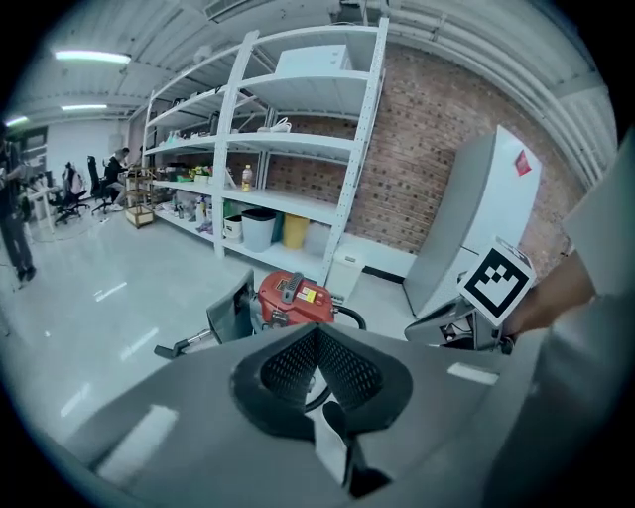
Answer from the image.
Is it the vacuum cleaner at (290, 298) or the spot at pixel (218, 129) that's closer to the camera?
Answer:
vacuum cleaner at (290, 298)
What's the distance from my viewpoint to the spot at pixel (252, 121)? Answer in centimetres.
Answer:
125.2
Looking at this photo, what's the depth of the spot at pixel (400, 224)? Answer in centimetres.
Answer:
132.9
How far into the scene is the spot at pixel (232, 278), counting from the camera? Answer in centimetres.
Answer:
105.3
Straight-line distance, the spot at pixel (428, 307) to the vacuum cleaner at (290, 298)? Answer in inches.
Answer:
42.4
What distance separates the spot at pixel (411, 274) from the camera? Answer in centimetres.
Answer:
132.7
